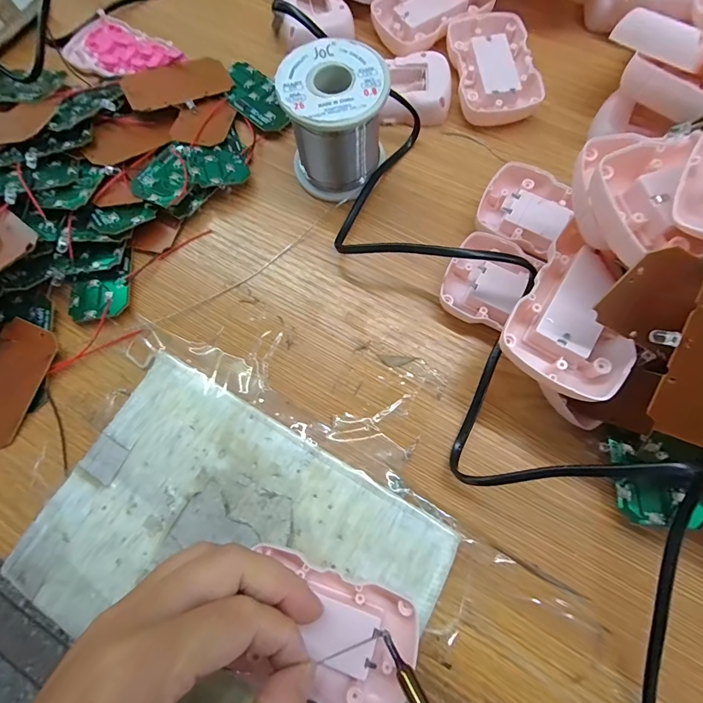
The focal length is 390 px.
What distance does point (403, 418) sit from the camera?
8.89 inches

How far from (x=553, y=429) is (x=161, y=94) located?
34.3 centimetres

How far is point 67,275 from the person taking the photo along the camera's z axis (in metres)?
0.25

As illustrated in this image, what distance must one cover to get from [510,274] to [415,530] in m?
0.15

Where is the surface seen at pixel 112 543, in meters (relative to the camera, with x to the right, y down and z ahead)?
(-0.126, 0.102, 0.208)

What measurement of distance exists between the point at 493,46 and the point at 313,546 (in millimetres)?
352

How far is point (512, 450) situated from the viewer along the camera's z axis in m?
0.22

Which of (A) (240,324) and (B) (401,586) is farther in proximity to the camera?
(A) (240,324)

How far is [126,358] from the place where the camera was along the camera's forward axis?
9.47 inches

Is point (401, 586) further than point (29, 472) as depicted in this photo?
No

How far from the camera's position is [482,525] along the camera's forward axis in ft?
0.68

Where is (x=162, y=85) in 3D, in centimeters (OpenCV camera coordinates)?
(-13.6, -19.2, 28.5)

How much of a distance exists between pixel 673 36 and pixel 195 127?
0.30 meters

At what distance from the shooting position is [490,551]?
20.4 centimetres

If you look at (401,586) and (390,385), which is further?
(390,385)

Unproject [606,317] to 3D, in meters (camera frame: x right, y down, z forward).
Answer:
(0.106, -0.014, 0.163)

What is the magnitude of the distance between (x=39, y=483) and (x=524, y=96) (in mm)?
391

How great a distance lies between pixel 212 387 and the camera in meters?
0.23

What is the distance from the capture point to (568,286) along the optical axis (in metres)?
0.19

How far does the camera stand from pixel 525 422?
223 mm

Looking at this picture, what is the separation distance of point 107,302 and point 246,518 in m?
0.16
